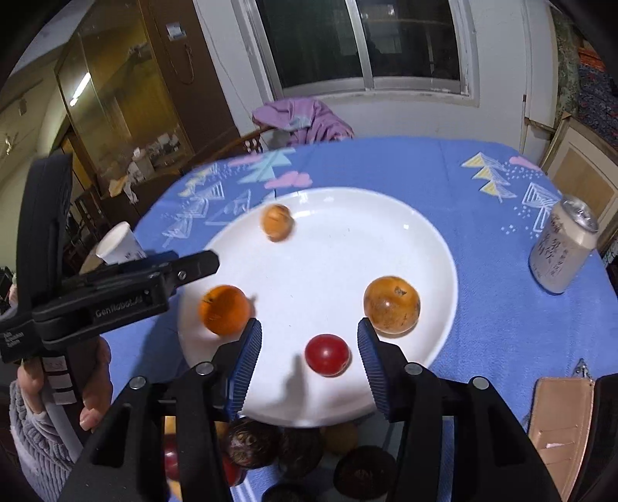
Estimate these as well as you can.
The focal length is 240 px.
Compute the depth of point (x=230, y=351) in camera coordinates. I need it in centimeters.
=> 8.8 centimeters
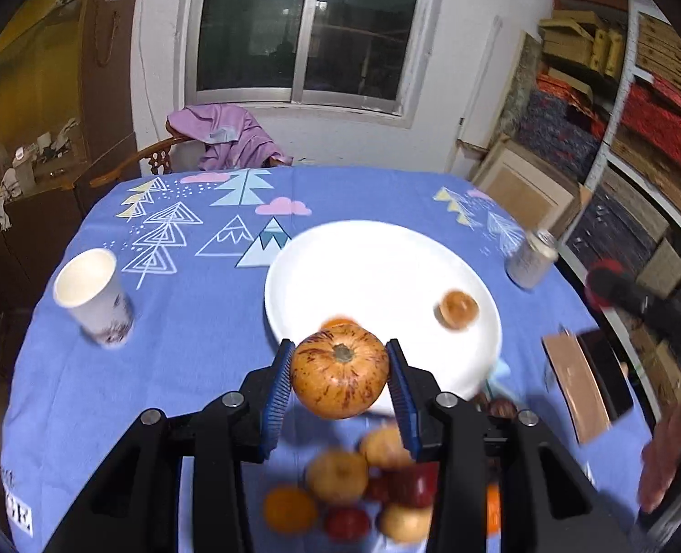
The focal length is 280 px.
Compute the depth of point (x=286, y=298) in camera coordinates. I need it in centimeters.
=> 27.7 centimeters
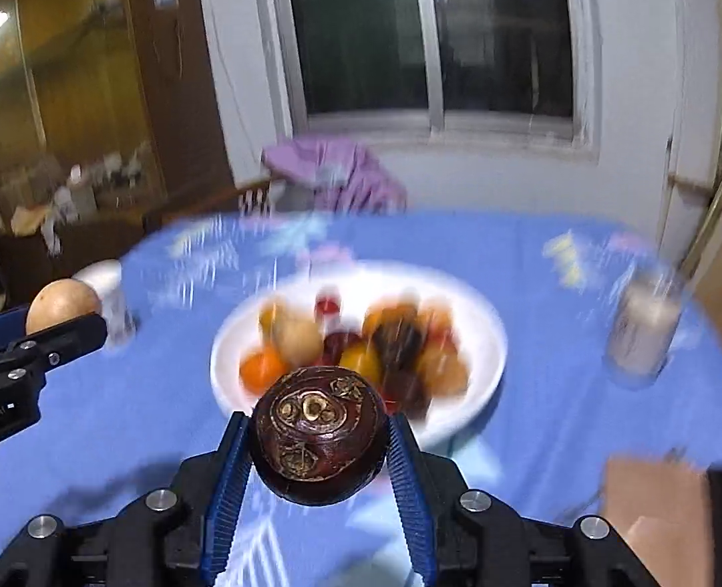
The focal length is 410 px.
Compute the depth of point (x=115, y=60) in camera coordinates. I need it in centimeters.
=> 99.6 centimeters
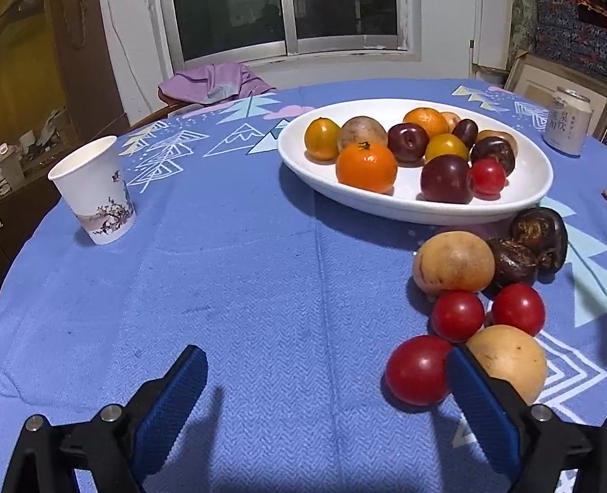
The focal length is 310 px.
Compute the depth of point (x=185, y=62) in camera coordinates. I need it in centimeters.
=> 122.3 centimeters
